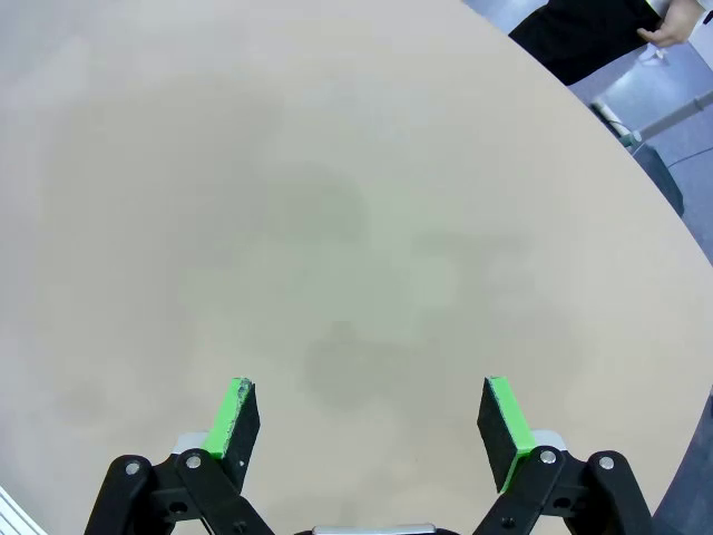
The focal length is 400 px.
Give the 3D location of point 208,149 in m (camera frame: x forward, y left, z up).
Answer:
(0.252, 0.102, 0.084)

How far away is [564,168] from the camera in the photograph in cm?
29.9

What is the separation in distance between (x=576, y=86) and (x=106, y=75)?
1.768 m

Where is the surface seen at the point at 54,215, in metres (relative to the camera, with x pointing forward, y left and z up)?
(0.227, 0.218, 0.042)

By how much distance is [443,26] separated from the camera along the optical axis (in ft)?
0.974

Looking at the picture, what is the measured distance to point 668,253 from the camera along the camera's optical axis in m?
0.315

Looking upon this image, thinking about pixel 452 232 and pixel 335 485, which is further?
pixel 452 232

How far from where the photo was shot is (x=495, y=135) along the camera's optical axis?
0.290m

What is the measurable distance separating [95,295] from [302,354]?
5.76 inches

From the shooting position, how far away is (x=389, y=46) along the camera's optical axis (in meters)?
0.285

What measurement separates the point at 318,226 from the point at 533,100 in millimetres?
218

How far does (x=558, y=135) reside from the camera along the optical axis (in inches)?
11.90

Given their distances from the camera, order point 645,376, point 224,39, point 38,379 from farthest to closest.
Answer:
point 645,376, point 224,39, point 38,379

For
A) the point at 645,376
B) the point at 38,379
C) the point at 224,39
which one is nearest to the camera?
the point at 38,379

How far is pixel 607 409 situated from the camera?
282mm

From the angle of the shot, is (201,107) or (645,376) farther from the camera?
(645,376)

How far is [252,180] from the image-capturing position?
25.5 cm

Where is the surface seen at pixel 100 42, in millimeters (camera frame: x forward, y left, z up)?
(245, 215, 193)

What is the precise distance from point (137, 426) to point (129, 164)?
0.178 m

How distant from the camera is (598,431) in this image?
0.912 ft

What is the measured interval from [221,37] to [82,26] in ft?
0.464

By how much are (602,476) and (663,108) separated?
90.91 inches

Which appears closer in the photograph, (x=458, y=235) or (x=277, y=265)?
(x=277, y=265)
